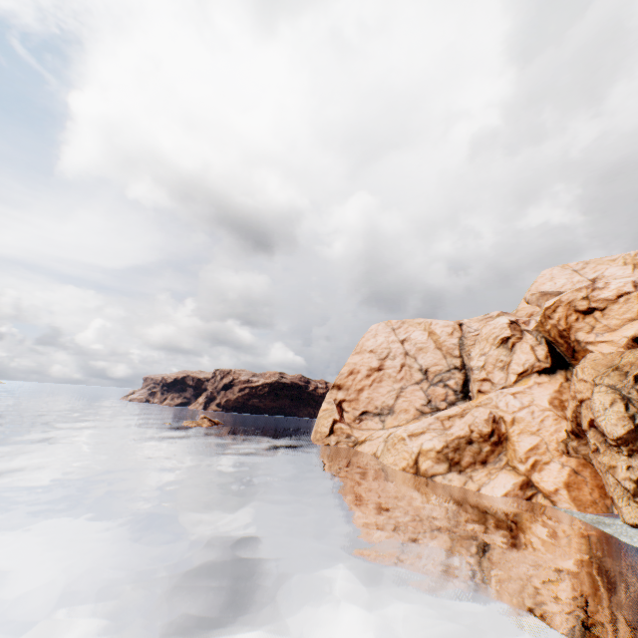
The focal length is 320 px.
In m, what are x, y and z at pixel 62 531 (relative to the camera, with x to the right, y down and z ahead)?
(-14.46, 11.99, 17.97)

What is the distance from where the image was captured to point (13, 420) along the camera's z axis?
192ft

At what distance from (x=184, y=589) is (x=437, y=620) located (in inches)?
416

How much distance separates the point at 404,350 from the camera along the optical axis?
71000 millimetres

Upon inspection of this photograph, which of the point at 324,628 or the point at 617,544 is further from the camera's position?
the point at 617,544

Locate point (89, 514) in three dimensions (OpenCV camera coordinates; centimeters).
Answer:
(-1470, 1253, 2041)

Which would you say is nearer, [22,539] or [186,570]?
[186,570]

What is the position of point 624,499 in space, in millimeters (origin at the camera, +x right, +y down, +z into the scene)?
(23706, 14038, 24750)

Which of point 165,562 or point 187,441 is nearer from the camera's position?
point 165,562

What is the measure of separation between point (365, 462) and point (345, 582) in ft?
97.7

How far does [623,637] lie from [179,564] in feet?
62.7

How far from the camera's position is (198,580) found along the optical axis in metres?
14.4

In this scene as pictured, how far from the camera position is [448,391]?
6078cm

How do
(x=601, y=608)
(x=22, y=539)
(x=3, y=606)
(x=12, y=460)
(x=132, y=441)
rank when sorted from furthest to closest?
(x=132, y=441)
(x=12, y=460)
(x=22, y=539)
(x=601, y=608)
(x=3, y=606)

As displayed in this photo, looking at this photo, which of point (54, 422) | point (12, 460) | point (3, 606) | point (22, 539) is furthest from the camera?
point (54, 422)

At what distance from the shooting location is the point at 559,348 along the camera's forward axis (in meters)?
44.8

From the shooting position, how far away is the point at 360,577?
50.7 feet

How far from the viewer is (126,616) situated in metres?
11.9

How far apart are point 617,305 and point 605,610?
38.8m

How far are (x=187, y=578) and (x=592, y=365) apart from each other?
37.5 meters

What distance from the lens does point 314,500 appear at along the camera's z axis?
26172 millimetres

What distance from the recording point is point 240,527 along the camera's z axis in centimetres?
2005

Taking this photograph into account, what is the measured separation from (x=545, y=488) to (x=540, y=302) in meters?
44.2
